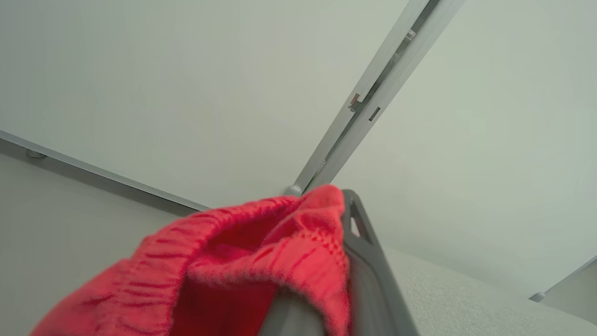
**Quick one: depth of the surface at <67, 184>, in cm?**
72.8 cm

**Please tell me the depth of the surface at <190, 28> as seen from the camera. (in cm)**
56.7 cm

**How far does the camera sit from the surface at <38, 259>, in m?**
0.579 m

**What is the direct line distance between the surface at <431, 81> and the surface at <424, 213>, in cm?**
36.1 cm

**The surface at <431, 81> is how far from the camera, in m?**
0.608 m

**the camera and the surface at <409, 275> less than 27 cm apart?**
nope

